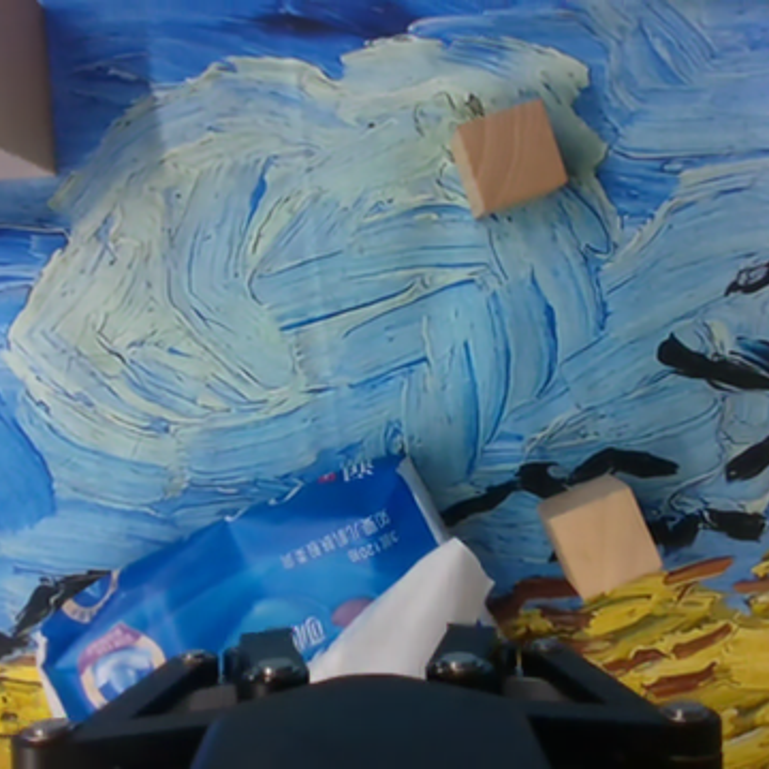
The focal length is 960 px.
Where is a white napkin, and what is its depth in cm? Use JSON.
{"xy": [436, 597], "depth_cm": 28.5}
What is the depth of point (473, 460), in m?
0.354
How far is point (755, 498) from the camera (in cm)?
35.7
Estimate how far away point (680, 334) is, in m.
0.354
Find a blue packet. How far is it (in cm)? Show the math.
Position in the image: (289, 565)
Opposite edges: (47, 683), (437, 515)
Span in pixels = √((437 − 47)² + (683 − 515)²) = 425 px
Actual span ≈ 13.8 cm
Depth = focal length × actual span ÷ span in pixels = 960 × 13.8 ÷ 425 = 31.2 cm
